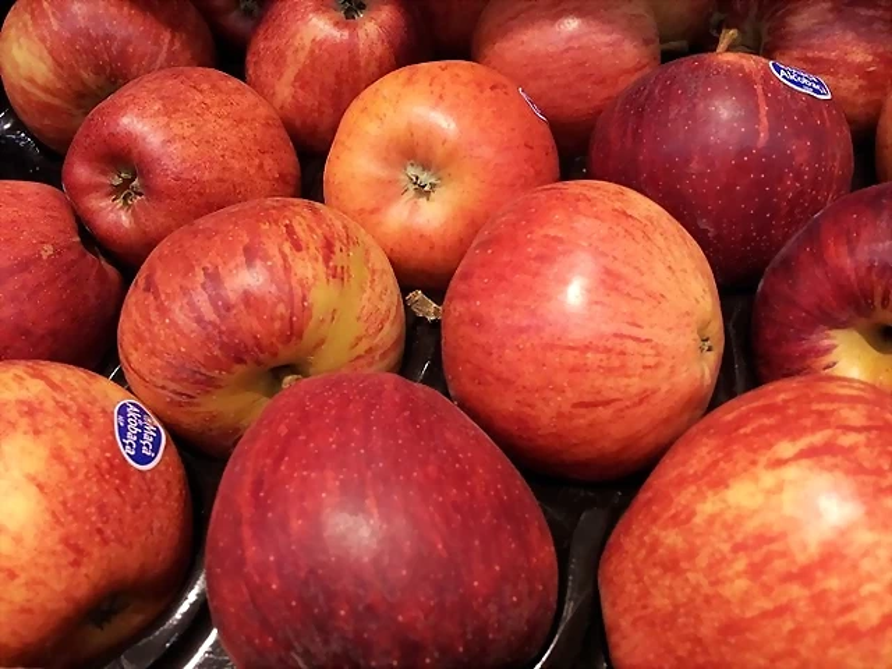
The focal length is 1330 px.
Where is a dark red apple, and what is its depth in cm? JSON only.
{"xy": [728, 154], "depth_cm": 35.5}
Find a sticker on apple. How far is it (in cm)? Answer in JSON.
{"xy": [138, 435], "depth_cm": 33.4}
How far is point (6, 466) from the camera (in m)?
0.309
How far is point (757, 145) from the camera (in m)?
0.355
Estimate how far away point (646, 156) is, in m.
0.365
